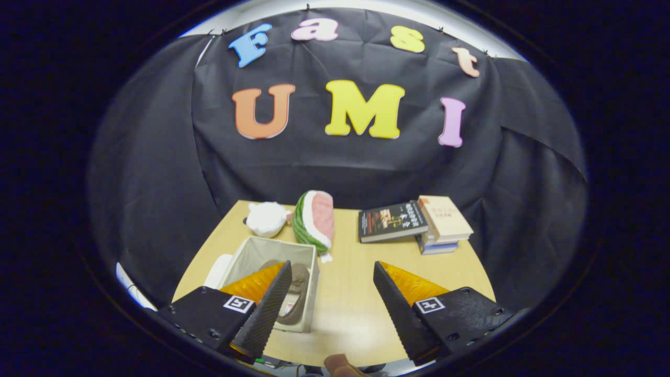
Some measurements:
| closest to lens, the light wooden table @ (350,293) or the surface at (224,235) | light wooden table @ (350,293) |
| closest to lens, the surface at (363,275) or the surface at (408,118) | surface at (363,275) |
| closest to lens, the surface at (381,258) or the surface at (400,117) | surface at (381,258) |
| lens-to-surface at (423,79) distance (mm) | 560 |
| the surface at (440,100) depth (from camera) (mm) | 607 |
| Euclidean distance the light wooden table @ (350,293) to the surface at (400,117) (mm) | 831 |
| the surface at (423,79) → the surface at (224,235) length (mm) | 1247 |
